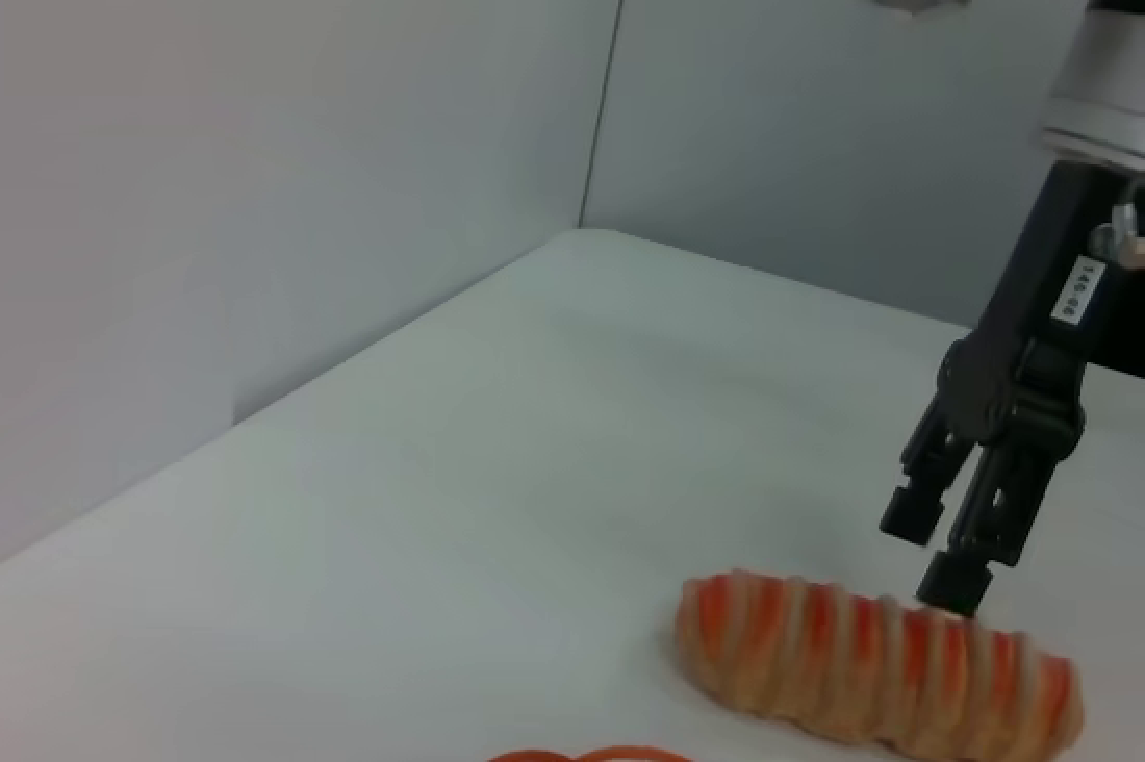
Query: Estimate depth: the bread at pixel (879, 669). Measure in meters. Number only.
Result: 0.429
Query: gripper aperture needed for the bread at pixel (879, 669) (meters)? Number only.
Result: 0.052
